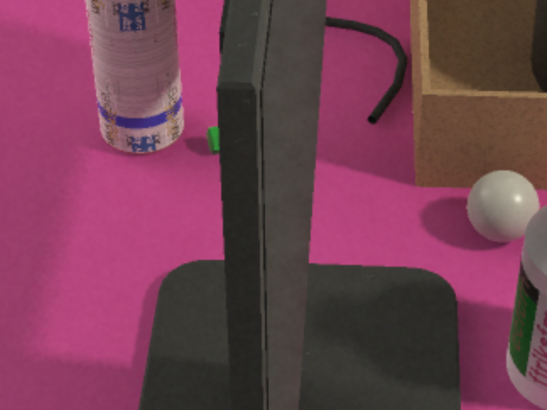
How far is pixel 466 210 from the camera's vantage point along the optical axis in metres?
0.90

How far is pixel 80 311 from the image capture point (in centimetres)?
83.9

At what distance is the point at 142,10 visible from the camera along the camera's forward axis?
85.3 cm

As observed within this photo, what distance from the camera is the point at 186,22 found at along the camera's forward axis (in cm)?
103.3

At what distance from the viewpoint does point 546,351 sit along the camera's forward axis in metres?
0.76

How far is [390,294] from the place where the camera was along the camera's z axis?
832 mm

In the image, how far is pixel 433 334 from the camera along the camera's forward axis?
810mm
